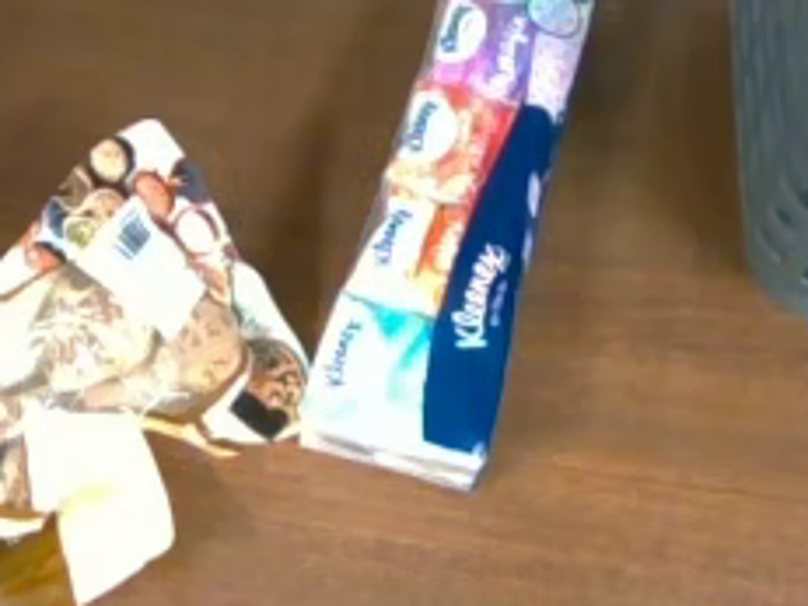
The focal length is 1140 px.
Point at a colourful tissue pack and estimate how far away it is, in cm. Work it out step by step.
Location: (414, 348)
Edge pixels: (381, 179), (537, 218)
Size in pixels = √((537 - 381)² + (218 - 179)²) = 161 px
True size ≈ 6.7 cm
Depth = focal length × true size / size in pixels = 1140 × 6.7 / 161 = 47.4 cm
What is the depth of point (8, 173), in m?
0.55
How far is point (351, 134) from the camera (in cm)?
55.6
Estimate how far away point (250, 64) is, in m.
0.58
